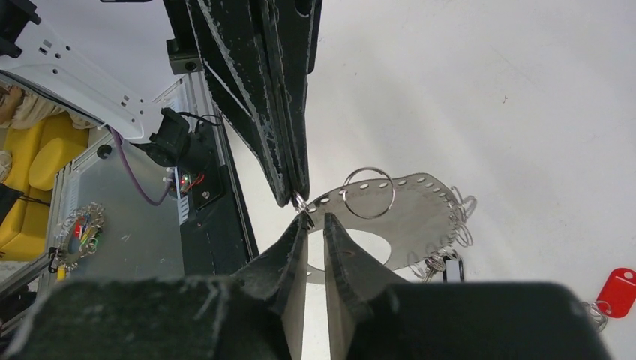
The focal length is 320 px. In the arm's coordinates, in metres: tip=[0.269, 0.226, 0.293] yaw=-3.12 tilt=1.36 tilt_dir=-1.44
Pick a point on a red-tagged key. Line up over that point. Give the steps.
Red-tagged key: pixel (616, 296)
Going straight down, the gripper lands at: (427, 292)
Gap right in the image ~ 0.169 m
Gap up in the image ~ -0.015 m
Image right, in the arm's axes = (cos(yaw), sin(yaw)) = (cos(-3.12), sin(-3.12)) = (-1.000, -0.022)
Image up, in the arm's axes = (-sin(yaw), cos(yaw)) = (0.022, -1.000)
Move = gap right * image right + gap up * image up = 0.169 * (-1.000, -0.022) + (-0.015) * (0.022, -1.000) = (-0.169, 0.011) m
New position = tip + move = (0.269, 0.226) + (-0.169, 0.011) = (0.100, 0.237) m
Distance to move = sqrt((-0.169)**2 + 0.011**2) = 0.169 m
Lined up already (within 0.02 m)? 0.169 >= 0.02, so no
